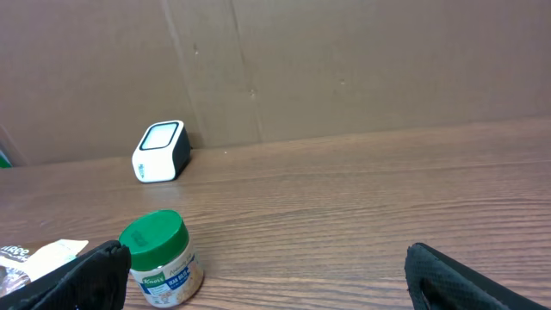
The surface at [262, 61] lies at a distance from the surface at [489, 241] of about 46.9 cm.
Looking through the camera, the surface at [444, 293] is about 7.6 cm away.
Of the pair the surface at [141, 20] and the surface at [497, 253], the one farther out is the surface at [141, 20].
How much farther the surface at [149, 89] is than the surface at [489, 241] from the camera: 34.8 cm.
